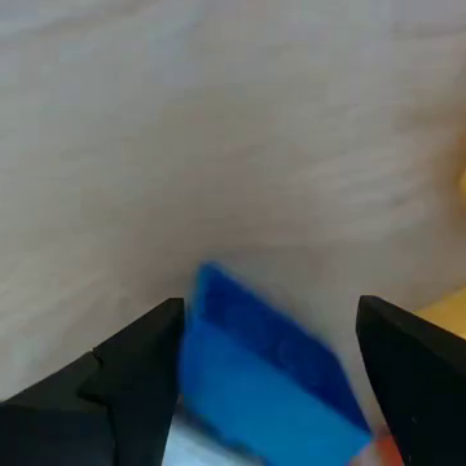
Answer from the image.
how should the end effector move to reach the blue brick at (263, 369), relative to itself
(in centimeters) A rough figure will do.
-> Left: 0 centimeters, down: 0 centimeters and back: 2 centimeters.
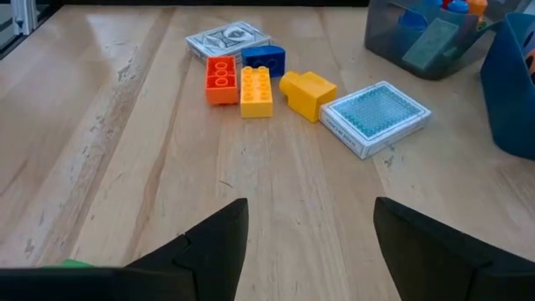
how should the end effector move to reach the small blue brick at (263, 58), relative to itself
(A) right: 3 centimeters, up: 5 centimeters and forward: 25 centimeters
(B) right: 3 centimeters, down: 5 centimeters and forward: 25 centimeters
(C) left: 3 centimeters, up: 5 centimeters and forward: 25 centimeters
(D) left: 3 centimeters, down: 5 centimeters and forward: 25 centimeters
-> (C)
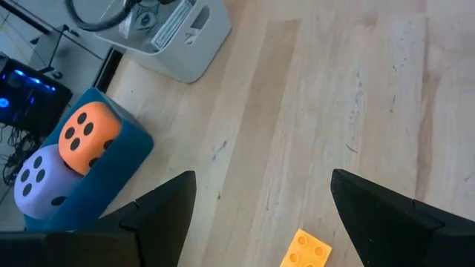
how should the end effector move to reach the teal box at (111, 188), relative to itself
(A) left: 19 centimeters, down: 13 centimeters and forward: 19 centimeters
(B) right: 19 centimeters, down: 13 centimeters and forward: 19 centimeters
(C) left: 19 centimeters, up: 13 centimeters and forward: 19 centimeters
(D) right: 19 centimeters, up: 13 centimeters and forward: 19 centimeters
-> (A)
